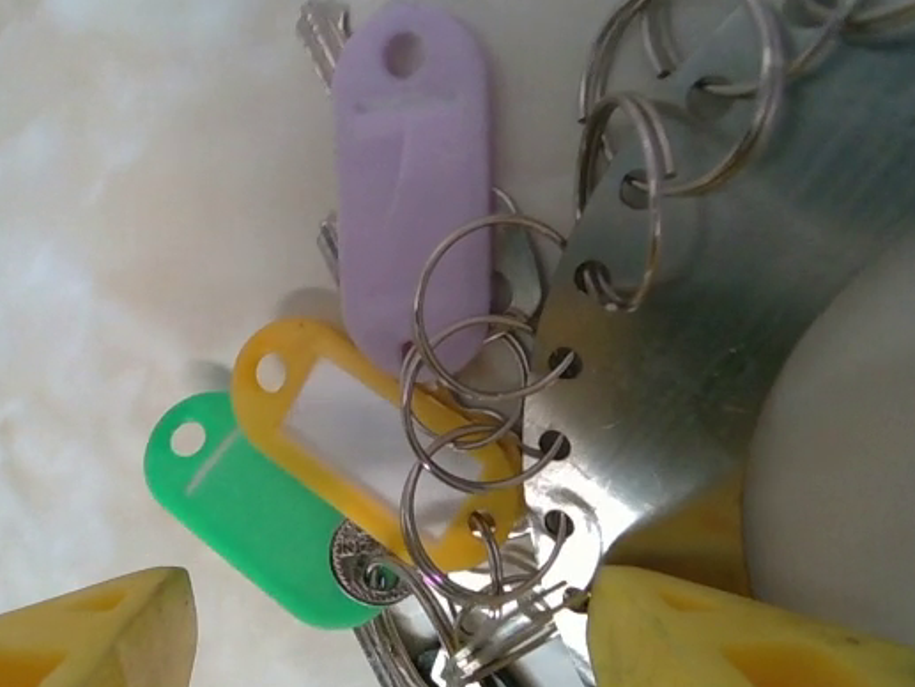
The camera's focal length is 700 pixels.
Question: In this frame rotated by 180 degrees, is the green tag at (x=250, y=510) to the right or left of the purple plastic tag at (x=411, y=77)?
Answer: Right

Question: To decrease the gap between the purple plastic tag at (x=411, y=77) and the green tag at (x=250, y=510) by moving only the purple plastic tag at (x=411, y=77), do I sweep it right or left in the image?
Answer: Left

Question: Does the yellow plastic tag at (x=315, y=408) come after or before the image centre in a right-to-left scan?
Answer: After

